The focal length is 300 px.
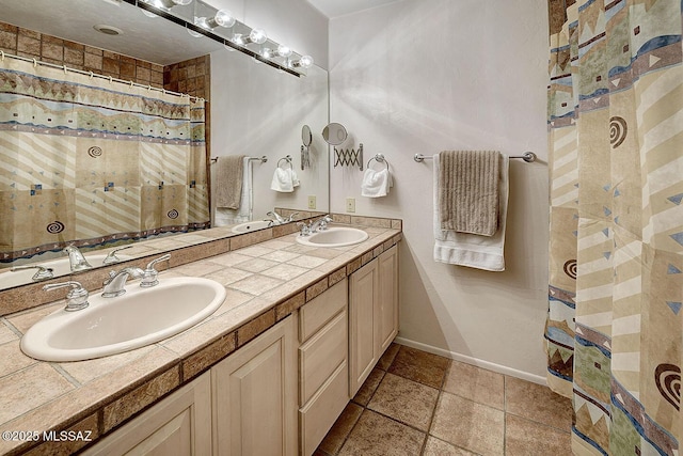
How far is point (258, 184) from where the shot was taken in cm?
179

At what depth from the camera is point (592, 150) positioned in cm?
73

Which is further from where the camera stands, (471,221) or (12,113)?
(471,221)

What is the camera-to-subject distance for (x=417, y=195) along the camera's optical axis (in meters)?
2.02

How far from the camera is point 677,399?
42 centimetres

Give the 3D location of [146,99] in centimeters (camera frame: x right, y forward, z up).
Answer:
(-76, 119, 50)

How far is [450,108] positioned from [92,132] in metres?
1.78

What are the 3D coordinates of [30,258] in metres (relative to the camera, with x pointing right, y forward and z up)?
(-0.96, 0.94, -0.10)

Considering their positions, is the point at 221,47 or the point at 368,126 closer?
the point at 221,47

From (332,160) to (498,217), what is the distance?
120 cm

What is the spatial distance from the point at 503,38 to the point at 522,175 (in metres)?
0.77

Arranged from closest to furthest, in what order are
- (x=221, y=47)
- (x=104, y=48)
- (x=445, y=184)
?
(x=104, y=48) < (x=221, y=47) < (x=445, y=184)

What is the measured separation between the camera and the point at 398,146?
204 cm

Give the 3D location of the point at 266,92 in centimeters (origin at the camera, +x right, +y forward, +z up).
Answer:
(-45, 181, 80)

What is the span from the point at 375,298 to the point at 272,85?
141cm

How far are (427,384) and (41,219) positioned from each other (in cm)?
192

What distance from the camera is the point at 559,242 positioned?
3.67ft

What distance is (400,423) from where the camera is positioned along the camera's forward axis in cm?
152

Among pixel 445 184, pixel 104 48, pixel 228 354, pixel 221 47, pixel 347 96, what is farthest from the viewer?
pixel 347 96

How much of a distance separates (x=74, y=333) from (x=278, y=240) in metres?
1.08

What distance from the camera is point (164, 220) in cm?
130

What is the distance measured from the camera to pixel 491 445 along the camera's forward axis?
1387mm

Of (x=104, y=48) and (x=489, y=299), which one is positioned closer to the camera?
(x=104, y=48)
